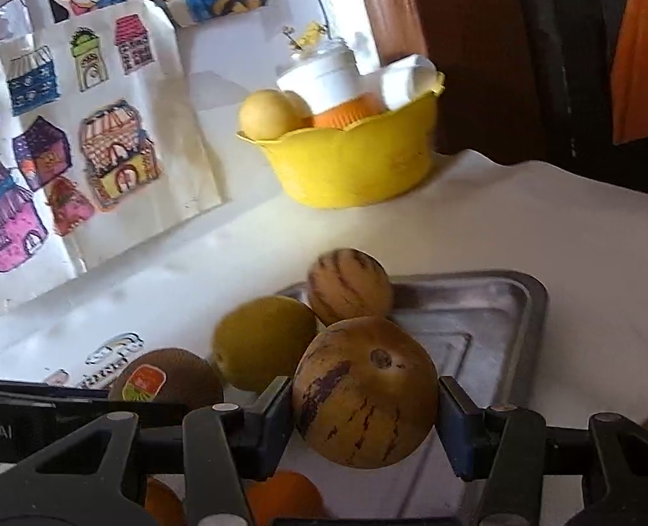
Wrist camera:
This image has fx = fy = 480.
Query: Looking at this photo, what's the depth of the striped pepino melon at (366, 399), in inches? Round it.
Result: 5 inches.
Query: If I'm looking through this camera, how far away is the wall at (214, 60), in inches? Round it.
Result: 20 inches.
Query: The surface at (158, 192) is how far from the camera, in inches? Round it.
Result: 20 inches.
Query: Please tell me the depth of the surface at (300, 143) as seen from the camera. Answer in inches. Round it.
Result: 17 inches.
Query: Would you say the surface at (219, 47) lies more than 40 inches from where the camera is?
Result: No.
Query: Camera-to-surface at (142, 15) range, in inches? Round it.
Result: 18 inches.
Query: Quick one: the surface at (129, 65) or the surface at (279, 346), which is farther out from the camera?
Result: The surface at (129, 65).
